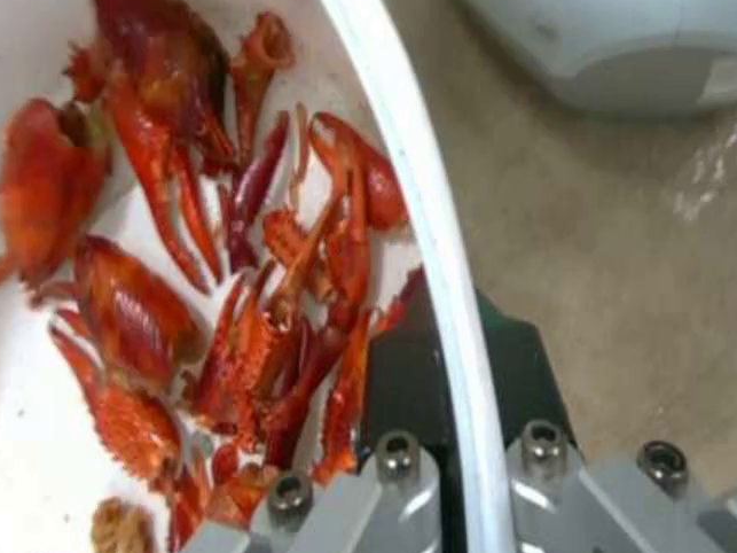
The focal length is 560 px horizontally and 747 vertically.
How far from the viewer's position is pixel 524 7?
53.8 centimetres

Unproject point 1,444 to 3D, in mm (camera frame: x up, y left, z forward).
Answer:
(-45, 132, 208)

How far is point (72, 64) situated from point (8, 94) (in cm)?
2.2

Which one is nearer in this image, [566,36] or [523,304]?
[566,36]

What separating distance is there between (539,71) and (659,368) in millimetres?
306

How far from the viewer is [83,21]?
17.8 centimetres

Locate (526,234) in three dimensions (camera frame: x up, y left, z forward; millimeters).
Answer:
(41, -208, 723)

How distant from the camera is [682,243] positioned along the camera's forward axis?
0.658m

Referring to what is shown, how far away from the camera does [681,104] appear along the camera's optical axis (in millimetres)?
600

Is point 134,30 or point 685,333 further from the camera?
point 685,333

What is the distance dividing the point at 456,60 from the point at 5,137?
65.4 cm

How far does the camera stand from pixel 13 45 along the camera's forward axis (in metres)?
0.178

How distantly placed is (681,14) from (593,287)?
0.287 metres

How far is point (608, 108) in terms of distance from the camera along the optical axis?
636mm

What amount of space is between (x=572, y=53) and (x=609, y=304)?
25.8 cm

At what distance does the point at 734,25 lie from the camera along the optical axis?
1.536 feet

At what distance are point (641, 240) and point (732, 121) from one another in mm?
148

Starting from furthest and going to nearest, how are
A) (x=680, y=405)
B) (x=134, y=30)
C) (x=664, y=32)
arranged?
(x=680, y=405) > (x=664, y=32) > (x=134, y=30)

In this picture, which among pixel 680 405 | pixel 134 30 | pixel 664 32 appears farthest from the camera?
pixel 680 405

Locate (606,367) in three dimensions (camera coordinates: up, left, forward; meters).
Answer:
(-0.085, -0.297, 0.680)

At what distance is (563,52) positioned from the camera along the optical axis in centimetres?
54.9

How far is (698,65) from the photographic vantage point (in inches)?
20.36

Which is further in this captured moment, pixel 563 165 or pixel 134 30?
pixel 563 165
